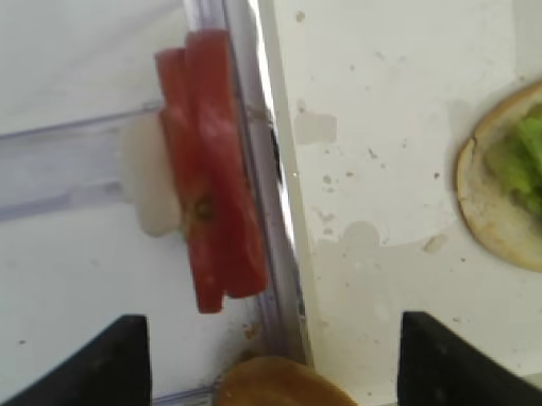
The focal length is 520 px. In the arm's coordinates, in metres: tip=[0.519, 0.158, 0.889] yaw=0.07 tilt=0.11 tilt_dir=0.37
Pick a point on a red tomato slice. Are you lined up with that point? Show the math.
Red tomato slice: pixel (243, 275)
Spot straight below the gripper: (257, 263)
Gap right in the image ≈ -0.004 m
Gap up in the image ≈ -0.005 m
Image right, in the arm's axes = (cos(yaw), sin(yaw)) = (cos(0.07), sin(0.07)) = (0.998, 0.070)
Image up, in the arm's axes = (-sin(yaw), cos(yaw)) = (-0.070, 0.998)
Move = gap right · image right + gap up · image up = -0.004 · (0.998, 0.070) + (-0.005) · (-0.070, 0.998) = (-0.004, -0.005) m
New position = tip + move = (0.519, 0.158) + (-0.004, -0.005) = (0.515, 0.153) m
Length of the move = √((-0.004)² + (-0.005)²) = 0.006 m
Lined up (within 0.02 m)? 0.006 < 0.02, so yes
